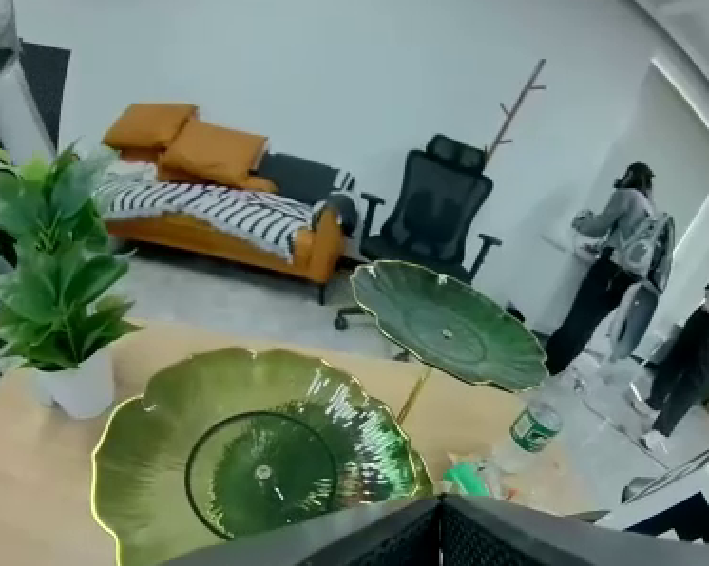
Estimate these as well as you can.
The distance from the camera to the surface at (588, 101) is 5.0 ft.
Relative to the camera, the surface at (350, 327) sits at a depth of 4.9 ft.
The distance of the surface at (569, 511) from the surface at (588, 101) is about 8.0 ft.
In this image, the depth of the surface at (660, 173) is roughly 5.2 ft.
